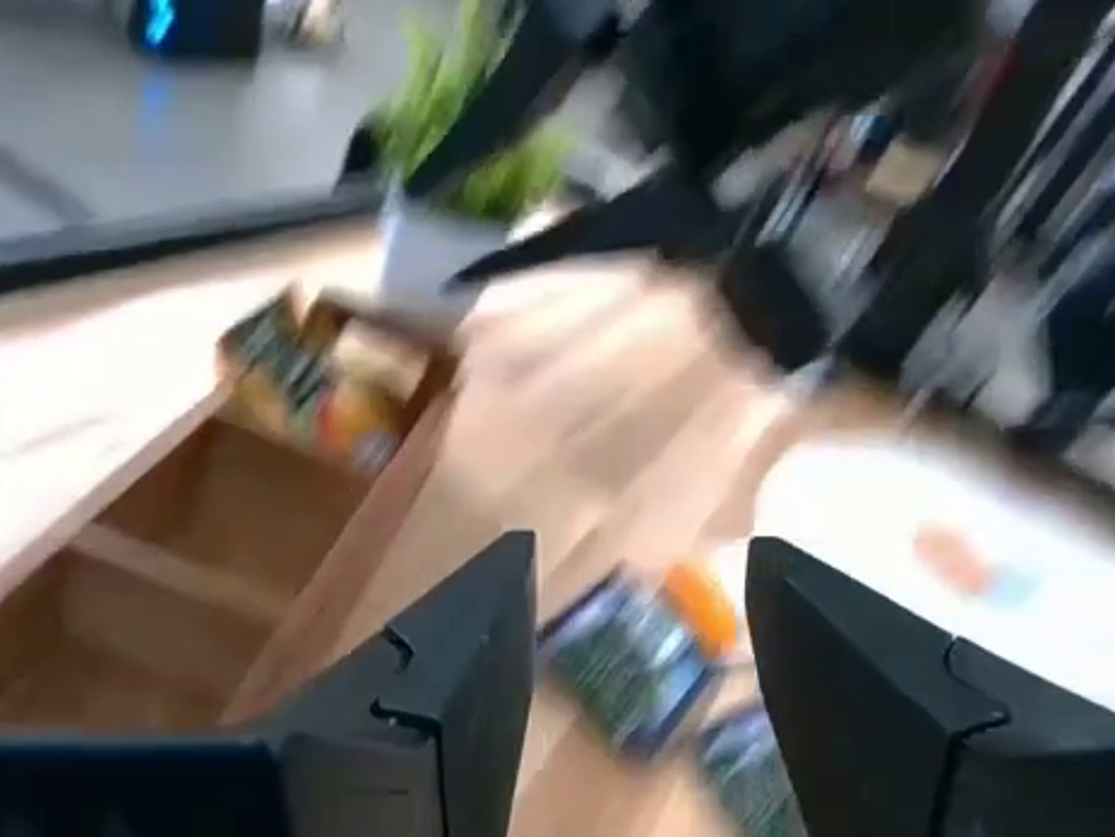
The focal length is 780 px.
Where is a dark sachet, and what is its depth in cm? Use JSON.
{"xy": [621, 653], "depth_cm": 32.6}
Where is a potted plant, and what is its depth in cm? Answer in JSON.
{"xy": [450, 229], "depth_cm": 43.3}
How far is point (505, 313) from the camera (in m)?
0.536
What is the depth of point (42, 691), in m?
0.225
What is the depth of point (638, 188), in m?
0.236
